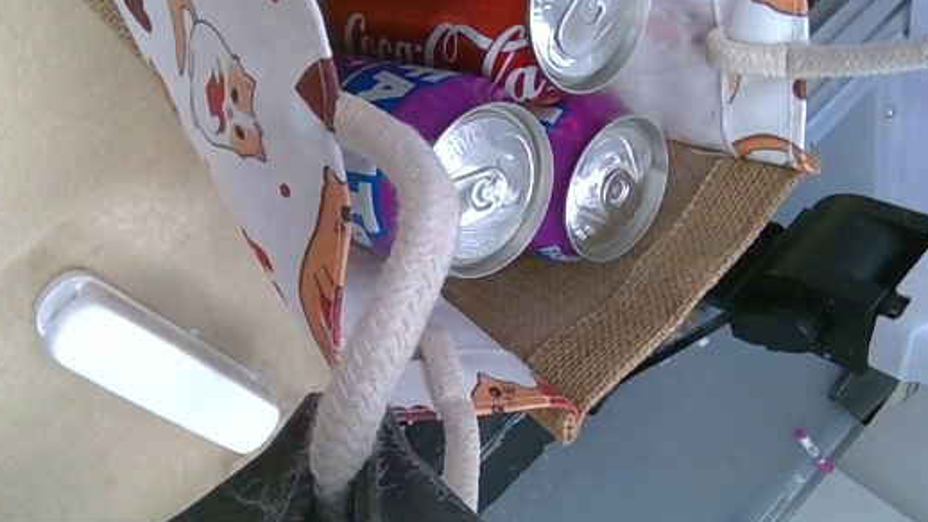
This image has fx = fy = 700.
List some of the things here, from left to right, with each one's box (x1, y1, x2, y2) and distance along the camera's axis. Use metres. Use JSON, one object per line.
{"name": "white plastic object", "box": [36, 271, 279, 454], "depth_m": 0.244}
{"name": "purple soda can", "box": [337, 56, 552, 278], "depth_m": 0.210}
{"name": "purple soda can", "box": [530, 93, 668, 262], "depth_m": 0.243}

